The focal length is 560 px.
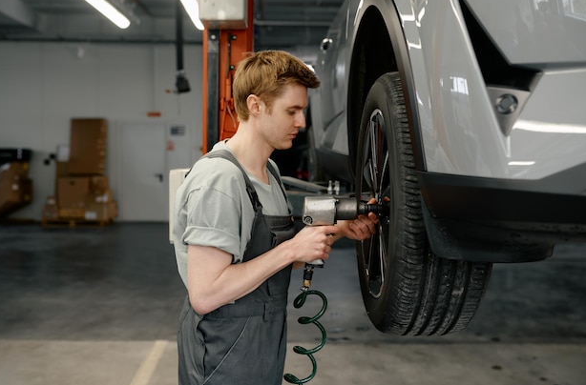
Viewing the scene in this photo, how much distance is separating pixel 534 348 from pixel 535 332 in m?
0.39

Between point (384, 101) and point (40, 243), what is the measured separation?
801cm

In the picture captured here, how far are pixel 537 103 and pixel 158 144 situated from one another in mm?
11206

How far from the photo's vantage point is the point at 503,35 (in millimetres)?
1055

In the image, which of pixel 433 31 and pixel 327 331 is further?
pixel 327 331

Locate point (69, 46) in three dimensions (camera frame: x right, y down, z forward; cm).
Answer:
(-463, -303, 1160)

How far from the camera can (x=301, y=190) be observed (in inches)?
130

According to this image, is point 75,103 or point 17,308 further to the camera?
point 75,103

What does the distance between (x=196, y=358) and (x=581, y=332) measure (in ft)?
11.8

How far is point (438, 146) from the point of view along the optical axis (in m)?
1.18

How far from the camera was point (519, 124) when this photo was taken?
1025 mm

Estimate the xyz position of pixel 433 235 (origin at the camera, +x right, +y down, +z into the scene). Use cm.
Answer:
(33, 10, 132)

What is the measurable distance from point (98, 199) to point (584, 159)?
1068cm

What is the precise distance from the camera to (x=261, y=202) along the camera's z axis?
1552 mm

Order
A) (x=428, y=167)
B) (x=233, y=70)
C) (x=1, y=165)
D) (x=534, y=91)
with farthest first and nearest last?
1. (x=1, y=165)
2. (x=233, y=70)
3. (x=428, y=167)
4. (x=534, y=91)

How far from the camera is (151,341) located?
3.89 metres

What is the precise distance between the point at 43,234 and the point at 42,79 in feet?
13.0

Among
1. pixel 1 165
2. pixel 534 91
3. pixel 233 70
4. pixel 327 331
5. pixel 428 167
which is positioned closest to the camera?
pixel 534 91

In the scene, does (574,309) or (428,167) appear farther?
(574,309)

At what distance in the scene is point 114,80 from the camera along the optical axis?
38.3 feet

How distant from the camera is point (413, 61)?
1275 mm

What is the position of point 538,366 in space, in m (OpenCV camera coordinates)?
(1.52, 1.08, 3.47)

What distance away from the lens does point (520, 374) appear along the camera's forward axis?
11.0 ft
